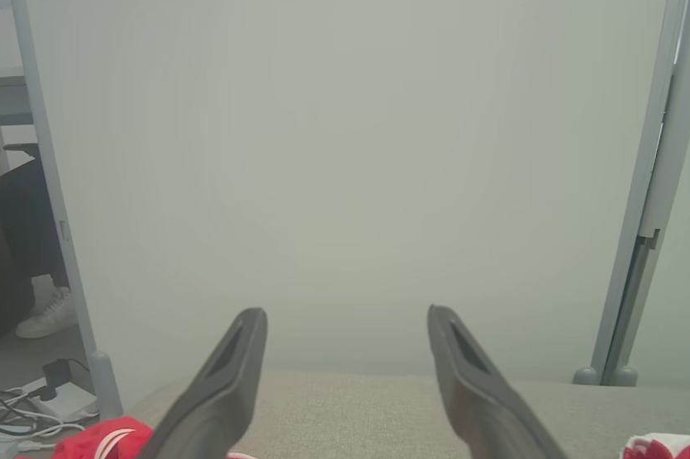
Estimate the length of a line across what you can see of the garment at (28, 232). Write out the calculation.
Real size ≈ 39.9 cm
Opposite edges: (14, 169), (38, 275)
Size in the image = √((38 − 14)² + (275 − 169)²) = 109 px
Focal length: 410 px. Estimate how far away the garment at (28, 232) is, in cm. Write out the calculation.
Distance = focal length × real size / size in the image = 410 × 39.9 / 109 = 150.1 cm
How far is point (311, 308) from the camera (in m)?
0.755
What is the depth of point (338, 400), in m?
0.448
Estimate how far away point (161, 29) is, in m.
0.607
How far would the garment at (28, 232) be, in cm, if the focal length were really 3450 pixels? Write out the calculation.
Distance = focal length × real size / size in the image = 3450 × 39.9 / 109 = 1262.9 cm
